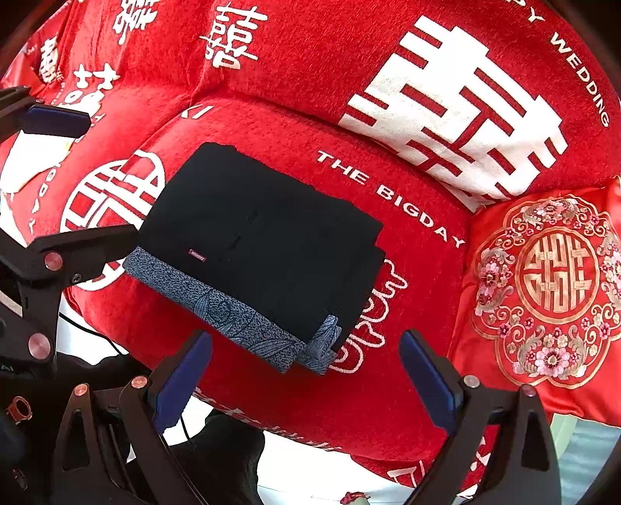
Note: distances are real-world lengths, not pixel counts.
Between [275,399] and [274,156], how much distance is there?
374mm

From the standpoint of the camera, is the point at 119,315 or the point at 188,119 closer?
the point at 119,315

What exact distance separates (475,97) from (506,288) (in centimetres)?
30.1

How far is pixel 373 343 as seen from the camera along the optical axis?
12.10 inches

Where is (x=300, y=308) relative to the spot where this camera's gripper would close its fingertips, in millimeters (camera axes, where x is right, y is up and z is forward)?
(-5, -10, 108)

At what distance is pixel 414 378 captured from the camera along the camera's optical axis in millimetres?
94

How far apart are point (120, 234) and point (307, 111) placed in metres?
0.41

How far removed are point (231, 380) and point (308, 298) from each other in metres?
0.17

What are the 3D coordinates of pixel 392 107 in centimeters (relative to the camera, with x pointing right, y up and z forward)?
(14.4, 25.3, 30.6)

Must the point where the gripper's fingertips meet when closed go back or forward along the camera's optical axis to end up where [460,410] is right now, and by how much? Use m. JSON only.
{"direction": "back", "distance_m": 0.070}

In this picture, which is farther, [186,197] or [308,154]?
[308,154]

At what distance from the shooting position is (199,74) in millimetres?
366

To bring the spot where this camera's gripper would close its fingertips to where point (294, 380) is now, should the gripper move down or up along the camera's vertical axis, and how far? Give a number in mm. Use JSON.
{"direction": "down", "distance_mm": 120}

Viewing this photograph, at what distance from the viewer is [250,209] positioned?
0.849ft

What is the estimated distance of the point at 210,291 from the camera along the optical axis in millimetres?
231

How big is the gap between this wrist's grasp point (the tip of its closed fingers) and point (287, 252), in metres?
0.13

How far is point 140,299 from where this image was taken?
0.28 metres

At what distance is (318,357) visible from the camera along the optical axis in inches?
8.75

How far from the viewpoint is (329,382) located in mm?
291

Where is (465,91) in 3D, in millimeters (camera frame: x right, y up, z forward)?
(252, 268, 231)

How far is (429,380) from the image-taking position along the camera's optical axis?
80 mm

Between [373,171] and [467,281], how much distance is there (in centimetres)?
25.9

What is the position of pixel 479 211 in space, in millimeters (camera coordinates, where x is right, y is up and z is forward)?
(373, 109, 396)

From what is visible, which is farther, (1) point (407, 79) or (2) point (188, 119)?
(2) point (188, 119)

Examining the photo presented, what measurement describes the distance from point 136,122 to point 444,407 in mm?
635
